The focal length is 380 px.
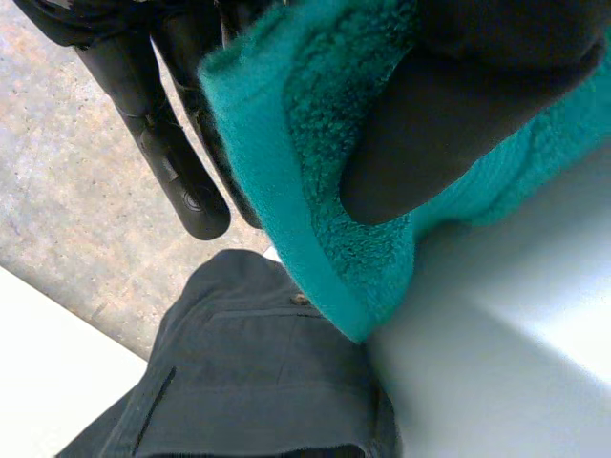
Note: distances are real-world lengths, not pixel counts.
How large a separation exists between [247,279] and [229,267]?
0.022 metres

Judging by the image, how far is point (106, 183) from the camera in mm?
554

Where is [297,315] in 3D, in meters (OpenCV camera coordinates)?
(-0.006, 0.054, 0.246)

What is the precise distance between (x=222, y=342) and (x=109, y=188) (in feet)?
1.383

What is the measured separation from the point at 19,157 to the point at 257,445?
55.4 cm

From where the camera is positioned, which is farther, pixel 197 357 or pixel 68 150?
pixel 68 150

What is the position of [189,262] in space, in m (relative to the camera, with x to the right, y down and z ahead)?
(-0.190, 0.050, 0.608)

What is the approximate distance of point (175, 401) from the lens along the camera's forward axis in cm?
20.4

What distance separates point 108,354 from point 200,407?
45.1 cm

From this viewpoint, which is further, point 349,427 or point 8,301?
point 8,301

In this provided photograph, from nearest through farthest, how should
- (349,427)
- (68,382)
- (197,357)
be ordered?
(349,427)
(197,357)
(68,382)

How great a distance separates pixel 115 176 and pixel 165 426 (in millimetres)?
460

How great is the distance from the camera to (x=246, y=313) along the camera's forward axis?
0.848 feet

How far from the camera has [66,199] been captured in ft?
1.791

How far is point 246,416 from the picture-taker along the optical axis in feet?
0.613

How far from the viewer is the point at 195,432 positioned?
0.184m

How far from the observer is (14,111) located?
50.7cm

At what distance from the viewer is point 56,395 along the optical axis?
486mm

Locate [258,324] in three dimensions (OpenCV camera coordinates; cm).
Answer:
(-3.1, 6.1, 24.5)

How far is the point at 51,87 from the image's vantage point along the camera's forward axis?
0.511 meters

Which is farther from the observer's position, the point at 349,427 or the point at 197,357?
the point at 197,357

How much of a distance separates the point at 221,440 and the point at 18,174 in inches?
21.11

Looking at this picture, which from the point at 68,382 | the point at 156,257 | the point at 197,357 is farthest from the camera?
the point at 156,257
